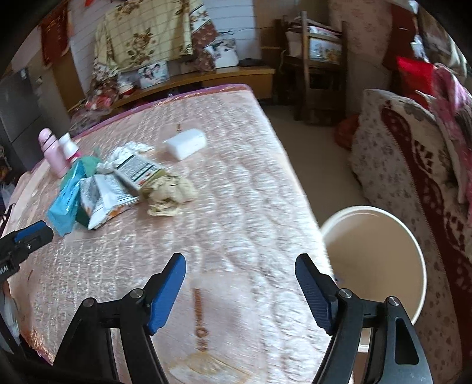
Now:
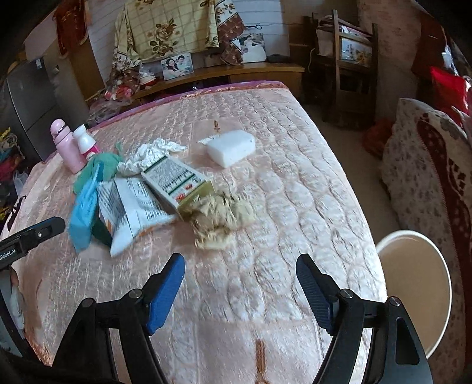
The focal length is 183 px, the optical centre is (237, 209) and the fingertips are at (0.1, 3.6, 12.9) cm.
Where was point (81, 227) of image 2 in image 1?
[66, 214]
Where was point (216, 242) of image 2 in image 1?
[166, 212]
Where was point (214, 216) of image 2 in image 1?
[162, 190]
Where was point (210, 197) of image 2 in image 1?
[160, 178]
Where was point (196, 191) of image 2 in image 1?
[153, 177]
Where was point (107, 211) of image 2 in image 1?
[87, 199]
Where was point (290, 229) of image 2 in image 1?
[227, 200]
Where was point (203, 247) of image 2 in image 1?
[155, 215]
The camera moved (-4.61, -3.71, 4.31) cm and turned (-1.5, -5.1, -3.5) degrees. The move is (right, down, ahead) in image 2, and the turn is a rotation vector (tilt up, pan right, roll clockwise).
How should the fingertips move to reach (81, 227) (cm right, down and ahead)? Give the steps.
Same point in image 1: (66, 214)
Lens distortion: too large to triangulate
Estimated depth ≈ 17.5 cm
Right of the camera ≈ -20.6 cm
Down from the camera ≈ 2.4 cm
From the fingertips = (right, down, depth) - fingertips = (-20.6, 2.4, 17.5) - (0.1, 3.6, 12.9) = (-20.7, -1.2, 4.6) cm
Between the fingers? no
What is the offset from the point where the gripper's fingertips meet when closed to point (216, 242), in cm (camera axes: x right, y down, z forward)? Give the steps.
Same point in image 1: (166, 212)
Lens distortion: small
Corrected for the turn = (166, 212) rotated by (1.5, 5.1, 3.5) degrees = (184, 203)
Shift in y = 203 - 242 = -39 px
Pixels from centre = 203 - 209 = -6 px
Depth = (focal length · move down - pixels from centre · move ahead) / shift = (183 · (-3.71) - (-6) · 4.31) / (-39) = (-678.93 - (-25.86)) / (-39) = -653.07 / (-39) = 16.7 cm
Right of the camera = (x - centre x) · depth / focal length = (216 - 237) · 16.7 / 183 = -1.9 cm
Down from the camera = (y - centre y) · depth / focal length = (242 - 209) · 16.7 / 183 = 3.0 cm
From the fingertips = (right, down, depth) - fingertips = (-1.9, 3.0, 16.7) - (0.1, 3.6, 12.9) = (-2.0, -0.6, 3.8) cm
Between the fingers? no
